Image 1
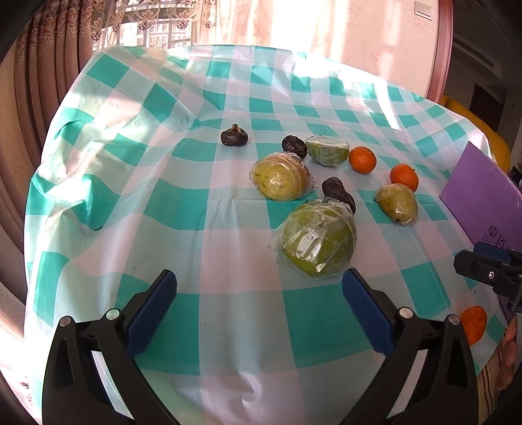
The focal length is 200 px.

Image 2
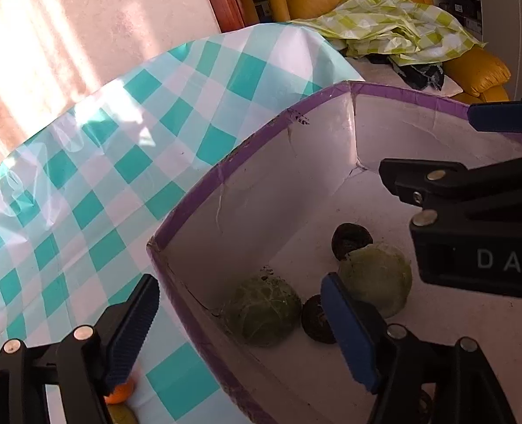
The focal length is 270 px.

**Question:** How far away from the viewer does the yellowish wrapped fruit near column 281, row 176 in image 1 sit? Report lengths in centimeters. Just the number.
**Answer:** 18.5

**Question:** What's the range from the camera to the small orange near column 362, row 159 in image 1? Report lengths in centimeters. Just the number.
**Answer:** 23.7

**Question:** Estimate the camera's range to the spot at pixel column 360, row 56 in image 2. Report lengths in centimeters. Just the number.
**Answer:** 93.1

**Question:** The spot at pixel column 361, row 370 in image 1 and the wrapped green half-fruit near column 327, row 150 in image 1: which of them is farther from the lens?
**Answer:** wrapped green half-fruit near column 327, row 150 in image 1

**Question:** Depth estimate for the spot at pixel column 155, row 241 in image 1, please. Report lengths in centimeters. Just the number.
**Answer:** 13.9

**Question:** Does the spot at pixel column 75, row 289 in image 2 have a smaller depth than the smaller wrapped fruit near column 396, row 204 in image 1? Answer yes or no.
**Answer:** no

